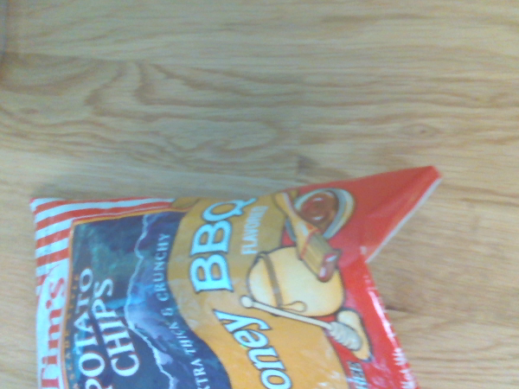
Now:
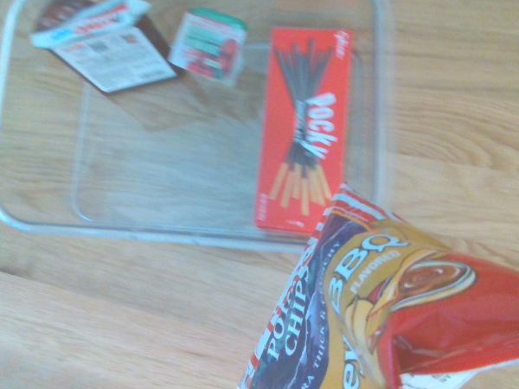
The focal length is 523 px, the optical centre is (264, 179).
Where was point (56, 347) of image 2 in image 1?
out of view
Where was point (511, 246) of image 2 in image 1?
[203, 64]
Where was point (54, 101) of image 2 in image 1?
out of view
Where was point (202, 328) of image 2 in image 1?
out of view
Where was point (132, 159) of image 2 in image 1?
out of view
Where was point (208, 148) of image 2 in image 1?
out of view
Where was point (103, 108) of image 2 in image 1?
out of view
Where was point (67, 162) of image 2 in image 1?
out of view
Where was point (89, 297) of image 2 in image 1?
out of view
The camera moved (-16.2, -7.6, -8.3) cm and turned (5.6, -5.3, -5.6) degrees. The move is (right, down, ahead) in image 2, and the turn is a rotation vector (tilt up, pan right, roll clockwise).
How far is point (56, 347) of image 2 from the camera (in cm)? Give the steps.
Match in image 1: out of view, so can't triangulate
Depth by eye ≈ 39.5 cm
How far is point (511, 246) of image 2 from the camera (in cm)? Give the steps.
Match in image 1: (203, 64)
Lens distortion: small
Without the rotation = (203, 64) rotated by (-5.6, 5.3, 5.6) degrees = (261, 114)
Shift in x = 261 − 511 = -250 px
Pixels from centre = 261 − 264 = -3 px
Depth = (focal length × move right − pixels from centre × move ahead) / shift = (523 × (-16.2) − (-3) × (-8.3)) / (-250) = (-8472.6 − 24.9) / (-250) = -8497.5 / (-250) = 34.0 cm
